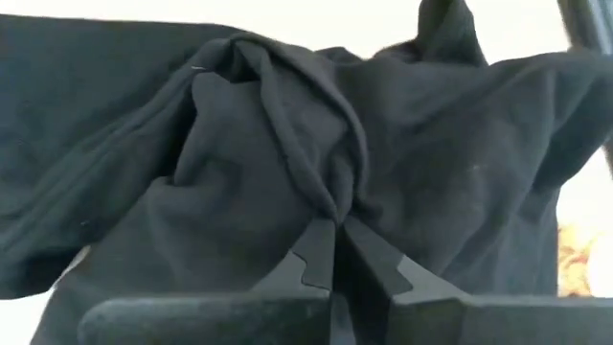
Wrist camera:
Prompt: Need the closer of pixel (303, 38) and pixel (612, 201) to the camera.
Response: Pixel (303, 38)

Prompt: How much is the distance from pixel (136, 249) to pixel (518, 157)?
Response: 5.8 inches

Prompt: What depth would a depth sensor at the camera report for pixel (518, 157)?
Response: 4.7 inches

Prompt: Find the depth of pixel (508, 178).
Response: 4.6 inches

